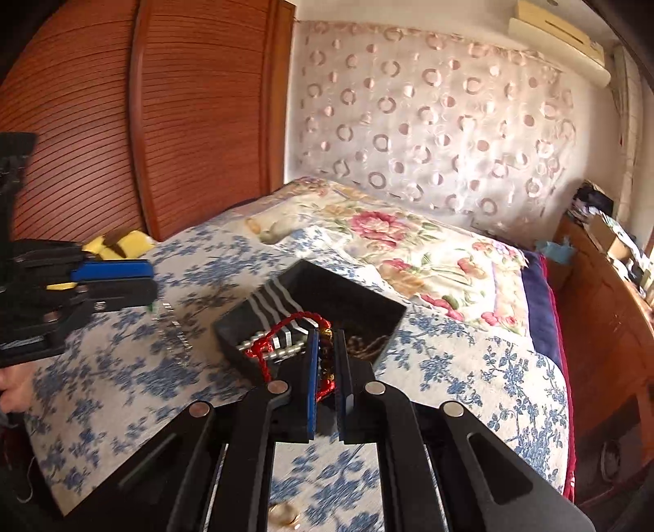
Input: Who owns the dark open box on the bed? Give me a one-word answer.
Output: Unknown
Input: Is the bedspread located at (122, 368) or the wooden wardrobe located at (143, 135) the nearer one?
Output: The bedspread is the nearer one.
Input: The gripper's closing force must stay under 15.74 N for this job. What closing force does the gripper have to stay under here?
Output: 15.74 N
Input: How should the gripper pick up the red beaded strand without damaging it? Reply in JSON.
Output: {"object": "red beaded strand", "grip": "gentle", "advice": "Lift slowly and check that it isn't tangled with anything else"}
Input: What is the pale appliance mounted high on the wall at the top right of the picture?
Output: An air conditioner
